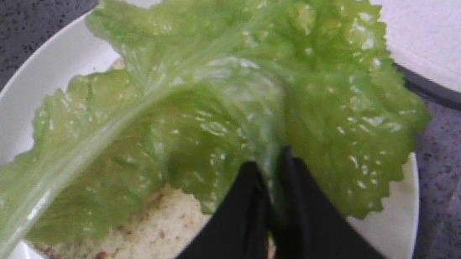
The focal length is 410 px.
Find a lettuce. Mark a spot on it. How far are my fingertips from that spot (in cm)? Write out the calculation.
Where the fingertips would meet: at (276, 193), depth ≈ 11.7 cm
Lettuce: at (232, 76), depth ≈ 12.6 cm
Forward = object depth − fingertip depth = 12.6 − 11.7 = 0.9 cm
Right of the fingertips ≈ -1.3 cm
Down from the fingertips ≈ -3.3 cm
Straight-line distance = √(forward² + right² + down²) = √(0.9² + (-1.3)² + (-3.3)²) = 3.7 cm
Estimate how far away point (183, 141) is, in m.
0.136
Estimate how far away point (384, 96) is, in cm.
14.6
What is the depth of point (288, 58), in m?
0.140
